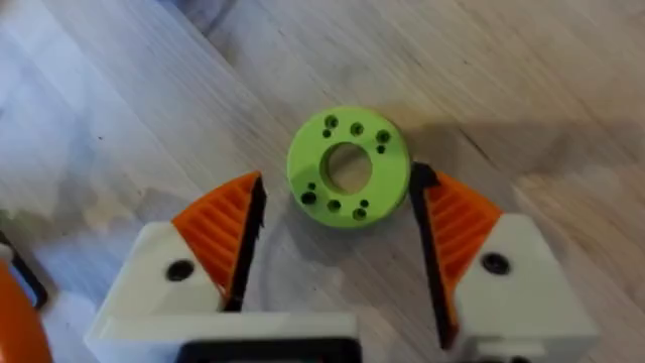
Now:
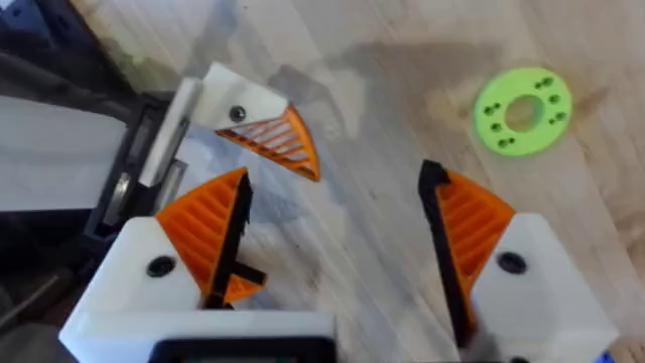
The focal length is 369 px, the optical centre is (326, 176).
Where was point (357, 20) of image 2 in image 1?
[214, 115]
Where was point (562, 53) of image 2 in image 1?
[483, 103]
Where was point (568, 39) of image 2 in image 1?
[485, 83]
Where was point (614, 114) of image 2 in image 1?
[592, 172]
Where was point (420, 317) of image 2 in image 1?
out of view
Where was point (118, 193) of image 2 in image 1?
out of view
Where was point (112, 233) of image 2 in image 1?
out of view
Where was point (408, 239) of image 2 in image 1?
out of view
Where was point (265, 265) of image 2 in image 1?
out of view
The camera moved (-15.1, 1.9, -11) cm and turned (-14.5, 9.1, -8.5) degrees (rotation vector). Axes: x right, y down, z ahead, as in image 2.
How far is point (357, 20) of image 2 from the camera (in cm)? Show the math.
Same point in image 1: (214, 115)
Lens distortion: small
With the camera's turn undone = (214, 115) rotated by (14.5, -9.1, 8.5) degrees = (152, -19)
Disparity in x = 152 - 357 = -205 px
Pixels from centre = 152 - 326 = -174 px
Depth = (focal length × move right - pixels from centre × move ahead) / disparity = (369 × (-15.1) - (-174) × (-11)) / (-205) = (-5571.9 - 1914) / (-205) = -7485.9 / (-205) = 36.5 cm
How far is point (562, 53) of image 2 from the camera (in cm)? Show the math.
Same point in image 1: (483, 103)
Lens distortion: small
With the camera's turn undone = (483, 103) rotated by (14.5, -9.1, 8.5) degrees = (443, 27)
Disparity in x = 443 - 562 = -119 px
Pixels from centre = 443 - 326 = 117 px
Depth = (focal length × move right - pixels from centre × move ahead) / disparity = (369 × (-15.1) - 117 × (-11)) / (-119) = (-5571.9 - (-1287)) / (-119) = -4284.9 / (-119) = 36.0 cm
